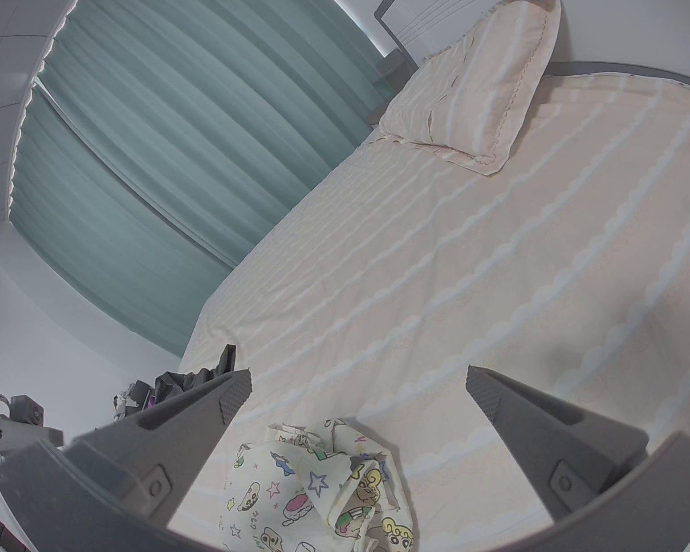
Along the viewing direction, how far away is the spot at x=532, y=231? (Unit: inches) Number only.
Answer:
8.6
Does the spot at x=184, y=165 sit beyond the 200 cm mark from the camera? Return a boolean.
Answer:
false
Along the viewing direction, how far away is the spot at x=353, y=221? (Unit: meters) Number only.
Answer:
0.564
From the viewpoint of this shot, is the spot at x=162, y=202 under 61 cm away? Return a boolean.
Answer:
false
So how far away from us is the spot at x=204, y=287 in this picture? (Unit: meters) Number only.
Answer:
1.781
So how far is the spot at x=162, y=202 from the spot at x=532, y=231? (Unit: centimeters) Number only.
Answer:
192.8
